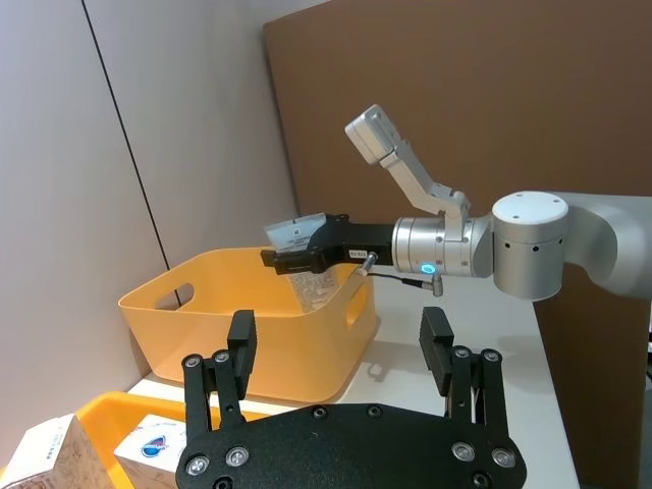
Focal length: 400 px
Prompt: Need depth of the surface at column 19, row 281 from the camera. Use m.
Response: 0.411 m

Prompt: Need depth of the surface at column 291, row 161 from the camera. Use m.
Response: 0.969 m

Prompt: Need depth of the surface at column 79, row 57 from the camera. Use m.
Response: 0.483 m

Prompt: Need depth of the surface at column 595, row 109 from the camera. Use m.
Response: 0.659 m

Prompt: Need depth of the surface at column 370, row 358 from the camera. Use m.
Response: 0.503 m

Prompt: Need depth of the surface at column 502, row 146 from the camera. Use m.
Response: 0.748 m

